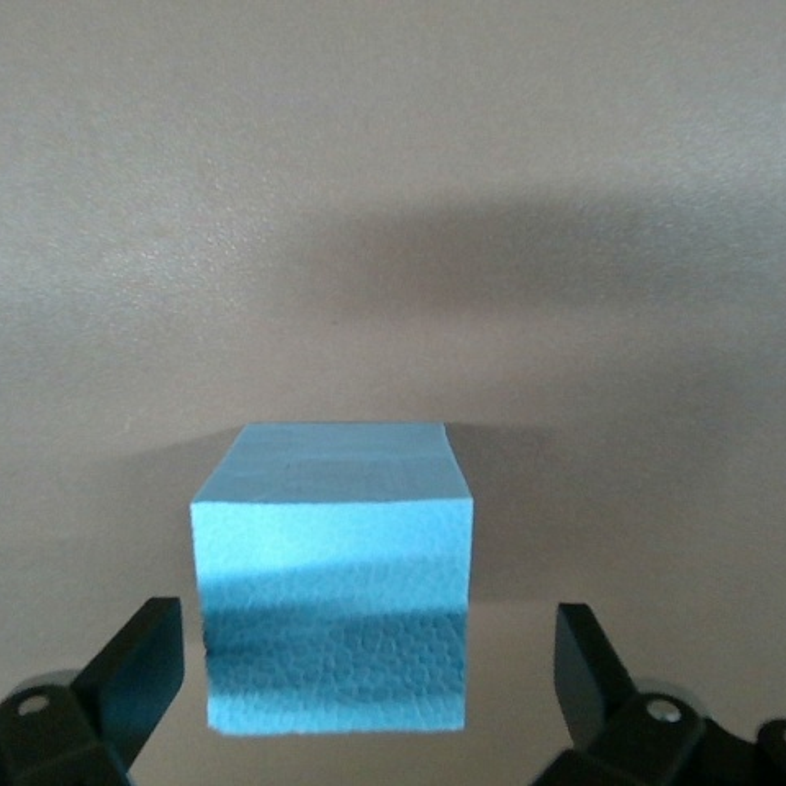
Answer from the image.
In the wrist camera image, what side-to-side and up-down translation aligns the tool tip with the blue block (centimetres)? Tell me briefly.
You'd go 1 centimeter left and 3 centimeters up.

